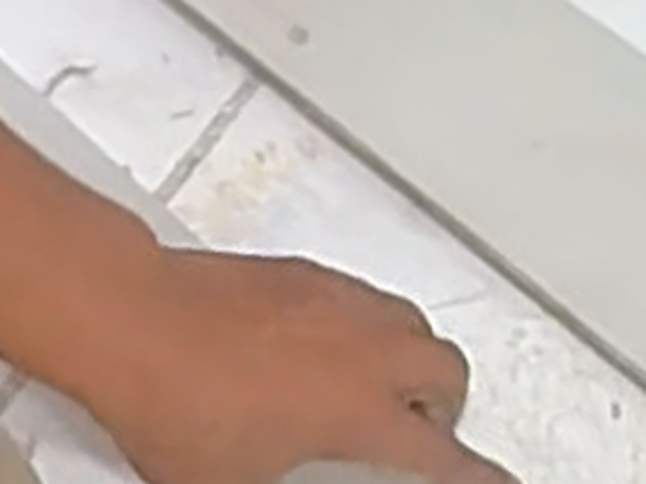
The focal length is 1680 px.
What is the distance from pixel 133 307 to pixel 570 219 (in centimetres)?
20.6

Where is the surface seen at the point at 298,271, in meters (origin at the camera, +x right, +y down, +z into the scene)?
(-0.008, 0.010, 0.579)

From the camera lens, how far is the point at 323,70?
66.2 cm

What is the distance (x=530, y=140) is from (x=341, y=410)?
0.506ft

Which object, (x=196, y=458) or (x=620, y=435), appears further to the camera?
(x=620, y=435)

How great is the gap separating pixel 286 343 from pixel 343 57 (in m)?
0.16

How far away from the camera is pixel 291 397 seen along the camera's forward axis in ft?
1.80

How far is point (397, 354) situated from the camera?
22.37 inches

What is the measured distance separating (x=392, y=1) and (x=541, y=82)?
67 mm

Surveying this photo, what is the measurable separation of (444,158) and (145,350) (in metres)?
0.18

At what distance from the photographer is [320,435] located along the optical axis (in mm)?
554

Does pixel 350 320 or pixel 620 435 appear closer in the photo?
pixel 350 320

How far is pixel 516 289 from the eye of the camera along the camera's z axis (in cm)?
65.0

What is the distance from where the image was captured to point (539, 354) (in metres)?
0.65

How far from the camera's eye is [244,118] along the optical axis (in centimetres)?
67.7

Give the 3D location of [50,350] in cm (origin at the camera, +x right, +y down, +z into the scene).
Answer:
(-8.2, 3.2, 51.4)

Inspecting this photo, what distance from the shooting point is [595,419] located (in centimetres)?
63.5

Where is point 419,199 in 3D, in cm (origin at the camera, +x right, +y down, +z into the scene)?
(3.8, -1.7, 65.6)

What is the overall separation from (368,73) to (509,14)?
0.205 feet

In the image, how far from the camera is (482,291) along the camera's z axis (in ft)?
2.14
